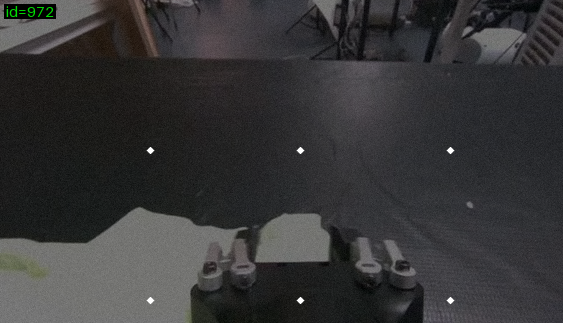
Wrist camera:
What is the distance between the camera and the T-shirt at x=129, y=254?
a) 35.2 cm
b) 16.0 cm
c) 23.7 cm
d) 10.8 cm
c
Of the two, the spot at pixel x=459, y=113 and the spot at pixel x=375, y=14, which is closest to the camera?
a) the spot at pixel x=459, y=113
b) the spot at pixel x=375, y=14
a
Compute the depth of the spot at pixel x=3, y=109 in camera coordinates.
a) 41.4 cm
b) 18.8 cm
a
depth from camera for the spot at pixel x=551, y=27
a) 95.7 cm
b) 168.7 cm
a
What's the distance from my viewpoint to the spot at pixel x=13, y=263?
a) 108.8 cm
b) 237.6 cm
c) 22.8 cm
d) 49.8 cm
c
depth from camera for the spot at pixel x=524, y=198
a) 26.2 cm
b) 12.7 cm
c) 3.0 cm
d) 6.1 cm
a
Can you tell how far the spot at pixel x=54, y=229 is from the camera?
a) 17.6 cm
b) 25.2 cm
b
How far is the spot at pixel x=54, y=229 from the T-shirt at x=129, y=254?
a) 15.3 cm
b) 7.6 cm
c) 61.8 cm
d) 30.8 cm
b
